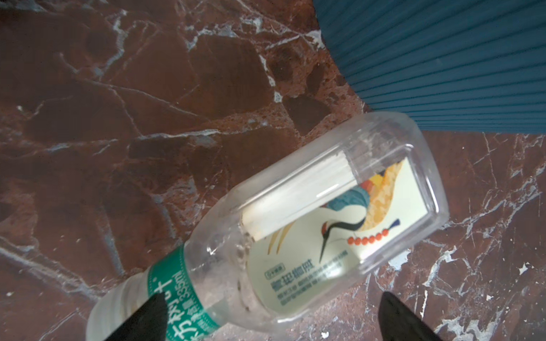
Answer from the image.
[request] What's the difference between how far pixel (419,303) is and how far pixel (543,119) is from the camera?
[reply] 10.3 centimeters
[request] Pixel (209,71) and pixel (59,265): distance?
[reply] 12.2 centimeters
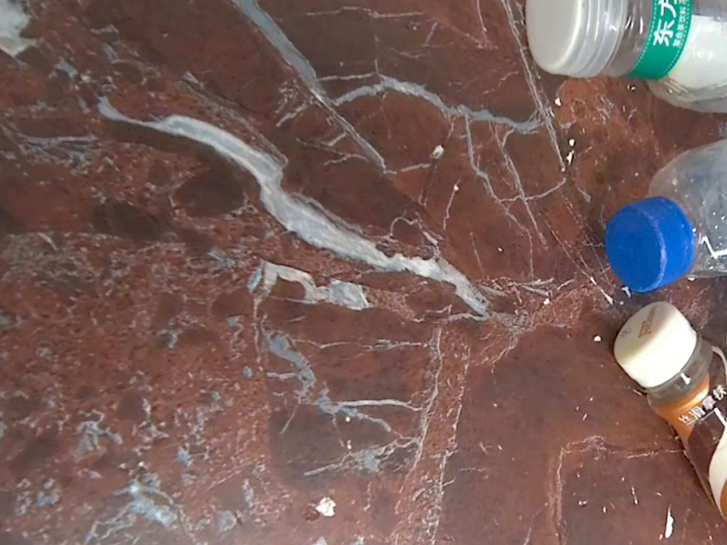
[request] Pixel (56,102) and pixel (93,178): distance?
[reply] 1.9 centimeters
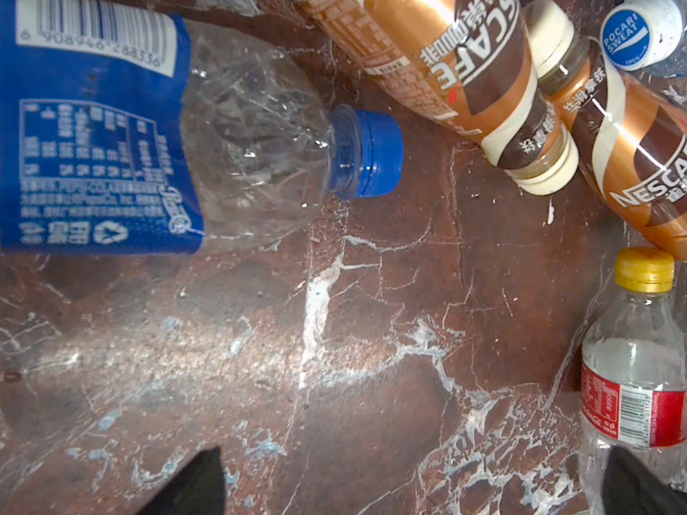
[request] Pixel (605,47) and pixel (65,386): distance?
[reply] 25.9 centimeters
